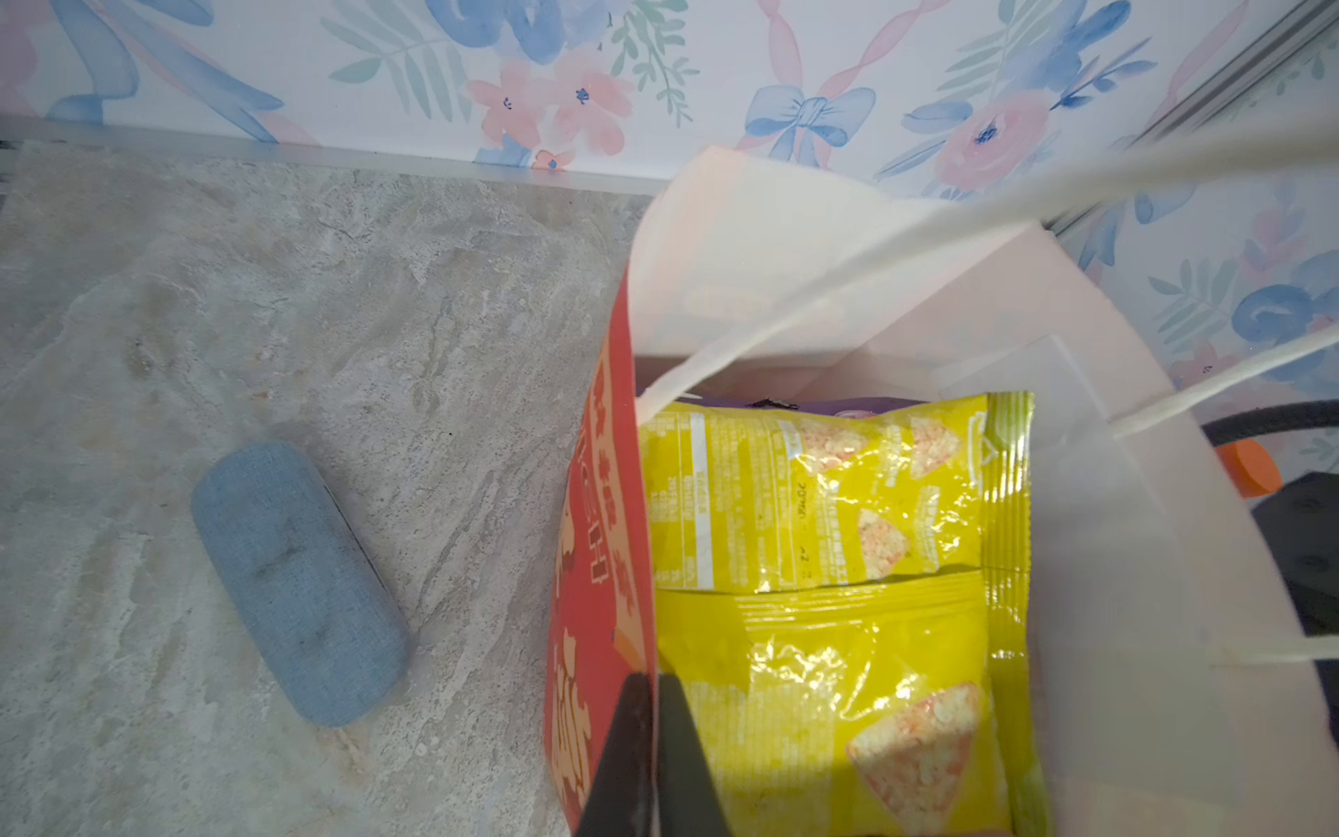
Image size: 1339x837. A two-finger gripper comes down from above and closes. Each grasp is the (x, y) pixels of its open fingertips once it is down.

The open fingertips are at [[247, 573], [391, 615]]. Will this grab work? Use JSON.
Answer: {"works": false, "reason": "too_narrow"}

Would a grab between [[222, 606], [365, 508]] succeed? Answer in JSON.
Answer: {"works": true}

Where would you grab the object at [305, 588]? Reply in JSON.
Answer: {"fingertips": [[231, 630], [383, 536]]}

